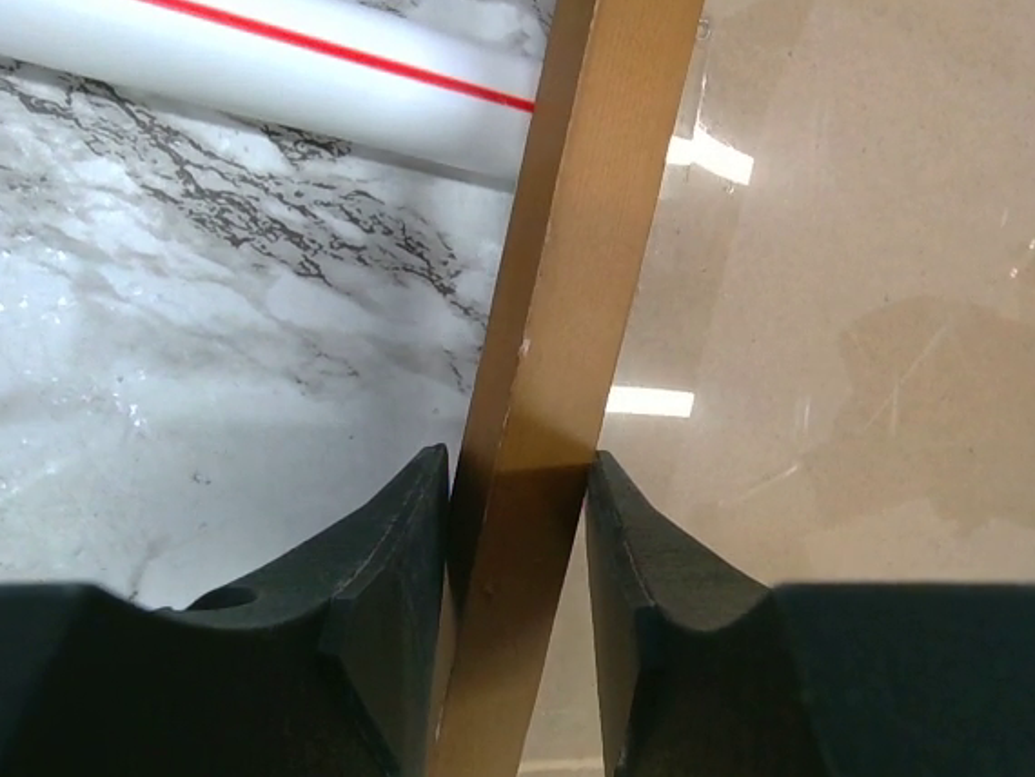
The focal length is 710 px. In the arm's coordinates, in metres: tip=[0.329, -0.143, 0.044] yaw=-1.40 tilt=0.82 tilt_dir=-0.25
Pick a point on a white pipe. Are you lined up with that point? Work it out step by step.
White pipe: at (122, 8)
Spot straight below the gripper: (518, 465)
Offset right in the picture ≈ -0.067 m
Offset up in the picture ≈ 0.082 m
Picture right, in the arm's axes = (cos(yaw), sin(yaw)) = (cos(-1.40), sin(-1.40)) = (0.170, -0.985)
Picture up, in the arm's axes = (-sin(yaw), cos(yaw)) = (0.985, 0.170)
Move = offset right × picture right + offset up × picture up = -0.067 × (0.170, -0.985) + 0.082 × (0.985, 0.170) = (0.069, 0.080) m
New position = tip + move = (0.329, -0.143) + (0.069, 0.080) = (0.398, -0.063) m
Distance to move = √(0.069² + 0.080²) = 0.106 m
Lined up (within 0.02 m)? 0.106 ≥ 0.02, so no
